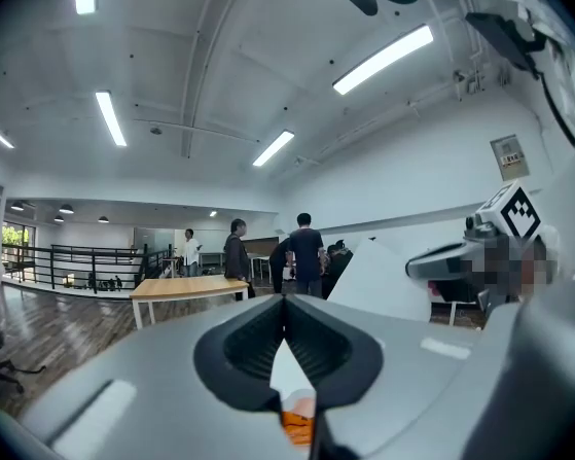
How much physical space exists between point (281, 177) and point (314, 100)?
220.9 centimetres

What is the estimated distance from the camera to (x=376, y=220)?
7.523 ft

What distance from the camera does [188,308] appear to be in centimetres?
222.0

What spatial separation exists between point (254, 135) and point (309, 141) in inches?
42.09

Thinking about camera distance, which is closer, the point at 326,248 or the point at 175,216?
the point at 326,248

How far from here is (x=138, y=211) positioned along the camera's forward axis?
3.809m

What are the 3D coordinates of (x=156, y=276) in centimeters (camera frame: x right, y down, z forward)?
(-320.0, 118.4, 305.0)

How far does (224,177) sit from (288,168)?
4.969ft

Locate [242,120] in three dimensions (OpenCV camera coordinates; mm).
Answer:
(-753, -1829, 2184)

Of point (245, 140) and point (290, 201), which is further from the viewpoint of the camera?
point (290, 201)

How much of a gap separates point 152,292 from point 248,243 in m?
4.493

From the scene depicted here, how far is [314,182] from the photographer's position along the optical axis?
10.848 ft

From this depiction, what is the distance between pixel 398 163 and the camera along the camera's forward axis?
6.371 ft

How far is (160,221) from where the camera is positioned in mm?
4217

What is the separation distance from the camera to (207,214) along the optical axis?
466.3cm

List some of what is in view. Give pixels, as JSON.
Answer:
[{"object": "box", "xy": [299, 424]}, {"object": "tissue", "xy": [290, 373]}]

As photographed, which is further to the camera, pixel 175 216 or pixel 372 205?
pixel 175 216

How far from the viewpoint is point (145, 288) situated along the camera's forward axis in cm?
113.8
